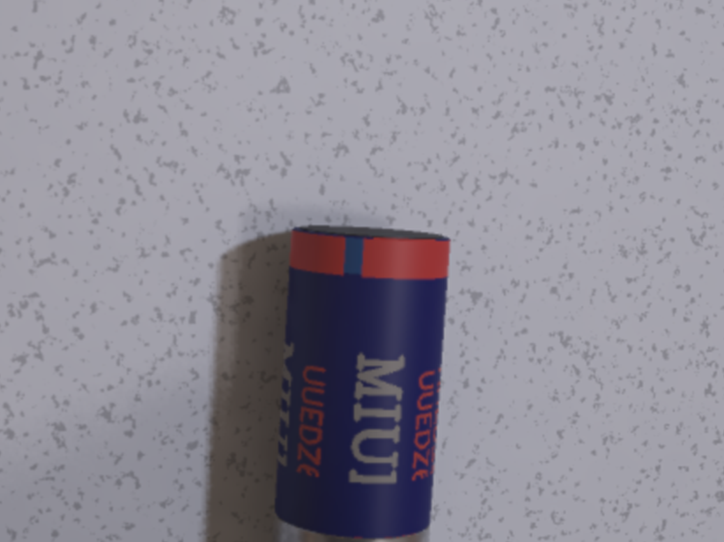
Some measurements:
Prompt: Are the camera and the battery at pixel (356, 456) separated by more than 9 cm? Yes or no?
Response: yes

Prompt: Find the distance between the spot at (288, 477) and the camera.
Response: Roughly 16.6 cm.

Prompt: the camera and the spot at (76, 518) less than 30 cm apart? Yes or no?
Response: yes

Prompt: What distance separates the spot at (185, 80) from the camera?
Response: Roughly 16.8 cm.

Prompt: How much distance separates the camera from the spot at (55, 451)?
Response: It's roughly 16.7 cm from the lens.

